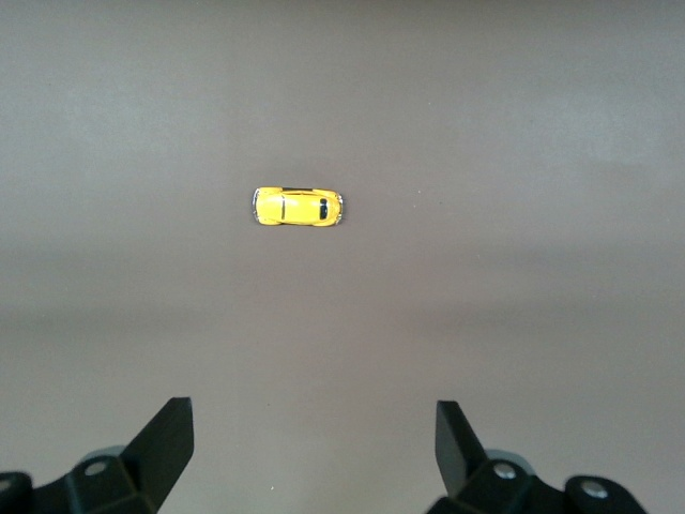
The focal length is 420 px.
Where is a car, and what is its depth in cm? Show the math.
Location: (276, 206)
Opposite edges: (252, 204), (341, 208)
Apparent span = sqrt((341 - 252)^2 + (208 - 204)^2) = 89 px
True span ≈ 11.1 cm
Distance from the camera = focal length * true span / apparent span = 420 * 11.1 / 89 = 52.4 cm
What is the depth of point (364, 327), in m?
0.576
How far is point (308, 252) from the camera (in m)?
0.552
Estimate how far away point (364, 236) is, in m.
0.548
